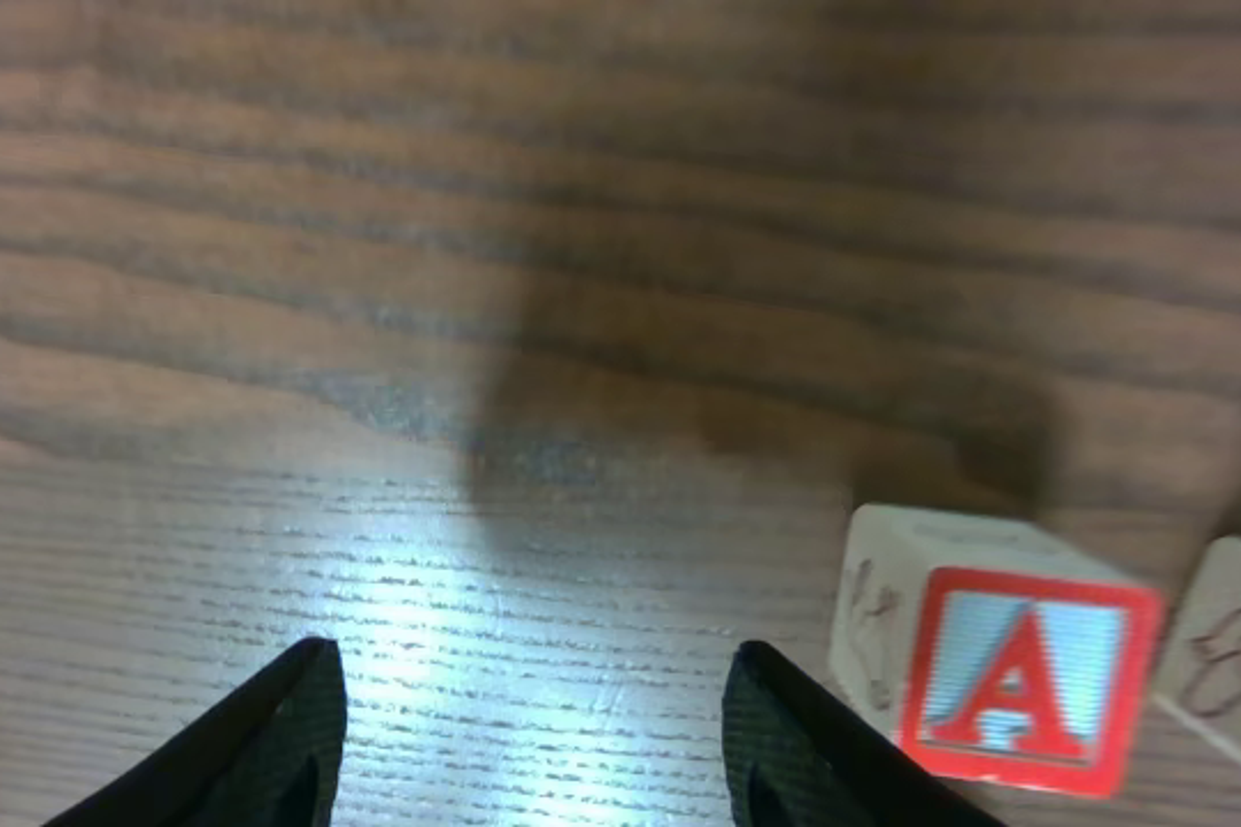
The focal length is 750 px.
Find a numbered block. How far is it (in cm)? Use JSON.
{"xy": [1207, 665], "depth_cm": 11.6}
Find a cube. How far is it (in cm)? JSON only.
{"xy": [993, 630], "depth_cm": 9.7}
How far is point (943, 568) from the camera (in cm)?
9.8
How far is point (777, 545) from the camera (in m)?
0.13
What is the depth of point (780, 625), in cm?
13.1
